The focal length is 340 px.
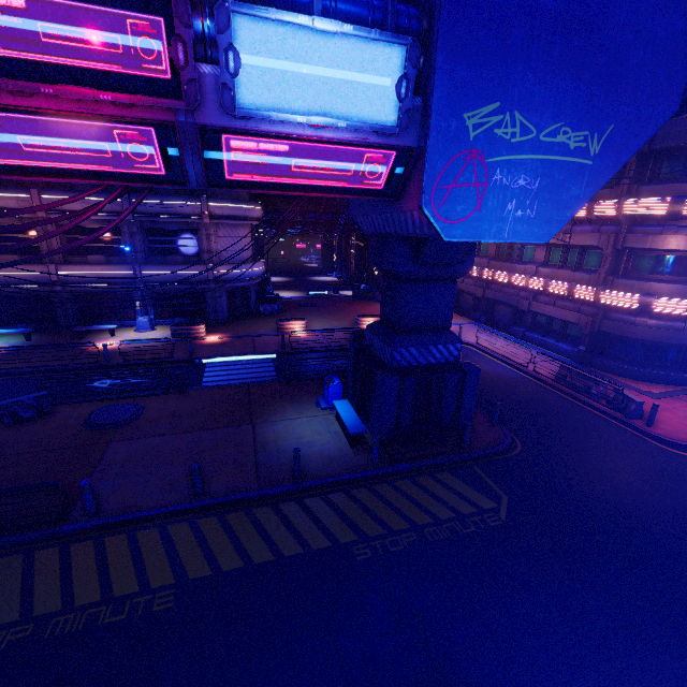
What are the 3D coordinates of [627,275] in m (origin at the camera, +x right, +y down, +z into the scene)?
(15.70, -3.77, 19.00)

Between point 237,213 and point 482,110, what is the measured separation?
21.4 meters

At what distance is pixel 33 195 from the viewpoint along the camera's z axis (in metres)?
21.2

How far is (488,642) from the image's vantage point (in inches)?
271

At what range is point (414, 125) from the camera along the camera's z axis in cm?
761

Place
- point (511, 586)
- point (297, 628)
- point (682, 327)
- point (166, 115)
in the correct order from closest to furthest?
point (166, 115)
point (297, 628)
point (511, 586)
point (682, 327)

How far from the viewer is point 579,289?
20.6 m

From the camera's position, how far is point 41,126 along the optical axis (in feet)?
20.1

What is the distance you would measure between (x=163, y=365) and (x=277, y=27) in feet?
58.6

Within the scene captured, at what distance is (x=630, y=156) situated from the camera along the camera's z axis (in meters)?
9.15

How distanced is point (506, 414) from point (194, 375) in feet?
51.8

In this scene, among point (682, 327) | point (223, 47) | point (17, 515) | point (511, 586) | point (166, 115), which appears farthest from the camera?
point (682, 327)

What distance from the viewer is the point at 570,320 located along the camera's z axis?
2184 centimetres

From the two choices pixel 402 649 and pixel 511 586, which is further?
pixel 511 586

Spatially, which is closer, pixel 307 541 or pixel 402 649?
pixel 402 649

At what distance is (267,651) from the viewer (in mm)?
6637

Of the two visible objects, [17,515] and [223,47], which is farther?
[17,515]

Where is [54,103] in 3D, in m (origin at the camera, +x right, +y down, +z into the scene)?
(-4.91, -4.07, 5.83)

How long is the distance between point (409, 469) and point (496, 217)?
26.9 feet

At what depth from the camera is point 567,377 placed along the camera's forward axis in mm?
18234

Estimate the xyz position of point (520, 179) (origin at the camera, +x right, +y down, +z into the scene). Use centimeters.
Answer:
(434, -402, 845)

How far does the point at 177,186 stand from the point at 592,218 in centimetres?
2239

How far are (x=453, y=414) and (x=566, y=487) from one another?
13.7 ft
